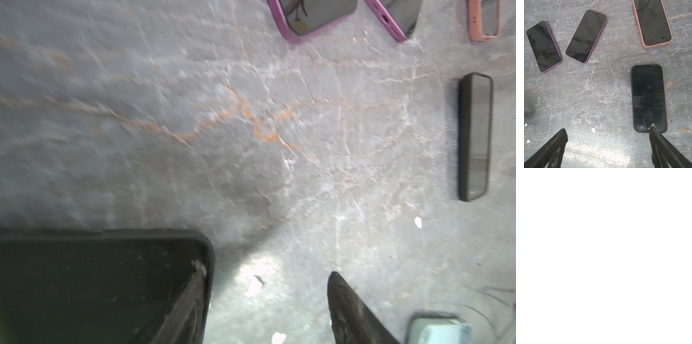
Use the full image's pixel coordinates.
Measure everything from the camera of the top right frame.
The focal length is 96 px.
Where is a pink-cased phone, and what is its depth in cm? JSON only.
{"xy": [652, 22], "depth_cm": 25.7}
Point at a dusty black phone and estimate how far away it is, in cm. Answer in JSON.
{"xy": [648, 98], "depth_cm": 22.8}
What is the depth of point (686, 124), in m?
0.218
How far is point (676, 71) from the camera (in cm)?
24.0
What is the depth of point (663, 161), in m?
0.071
